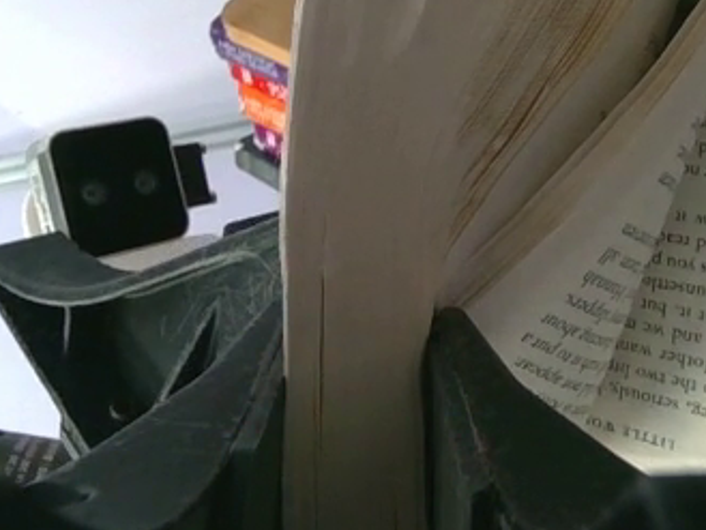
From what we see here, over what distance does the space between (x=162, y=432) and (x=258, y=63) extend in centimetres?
35.7

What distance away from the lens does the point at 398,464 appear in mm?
132

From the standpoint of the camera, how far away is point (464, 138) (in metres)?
0.133

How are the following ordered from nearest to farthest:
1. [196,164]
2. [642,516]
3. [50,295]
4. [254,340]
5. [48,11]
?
[642,516] < [254,340] < [50,295] < [196,164] < [48,11]

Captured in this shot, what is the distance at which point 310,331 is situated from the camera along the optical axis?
0.121 m

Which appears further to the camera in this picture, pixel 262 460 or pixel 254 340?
pixel 254 340

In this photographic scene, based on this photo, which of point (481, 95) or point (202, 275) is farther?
point (202, 275)

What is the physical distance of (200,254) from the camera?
0.624 ft

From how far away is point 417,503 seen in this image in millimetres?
135

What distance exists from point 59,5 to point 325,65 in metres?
0.712

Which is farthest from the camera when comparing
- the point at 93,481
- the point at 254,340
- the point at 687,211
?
the point at 687,211

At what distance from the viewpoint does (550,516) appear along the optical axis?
0.065 meters

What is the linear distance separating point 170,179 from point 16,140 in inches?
29.95

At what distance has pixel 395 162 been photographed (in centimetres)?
12.8

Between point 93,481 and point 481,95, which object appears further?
point 481,95

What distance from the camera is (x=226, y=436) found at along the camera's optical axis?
0.090 meters

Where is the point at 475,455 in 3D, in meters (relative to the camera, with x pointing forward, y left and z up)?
(0.087, -0.011, -0.018)

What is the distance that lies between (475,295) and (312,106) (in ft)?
0.149

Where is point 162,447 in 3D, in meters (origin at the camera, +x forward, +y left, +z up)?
(0.087, 0.017, -0.017)

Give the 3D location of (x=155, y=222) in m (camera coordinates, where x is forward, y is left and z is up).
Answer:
(0.306, 0.064, 0.014)

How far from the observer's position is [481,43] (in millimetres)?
128

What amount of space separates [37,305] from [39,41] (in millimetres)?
660

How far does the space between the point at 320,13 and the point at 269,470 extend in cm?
5.8
